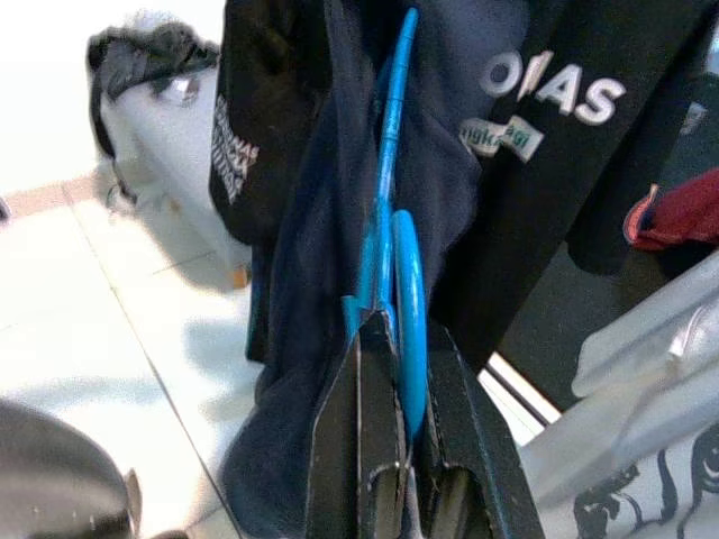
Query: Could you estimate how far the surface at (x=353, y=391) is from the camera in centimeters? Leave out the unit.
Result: 7.6
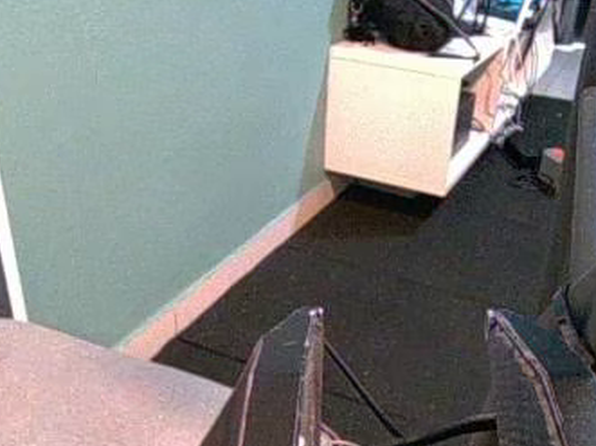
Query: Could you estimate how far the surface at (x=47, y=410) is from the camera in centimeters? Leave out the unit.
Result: 83.8
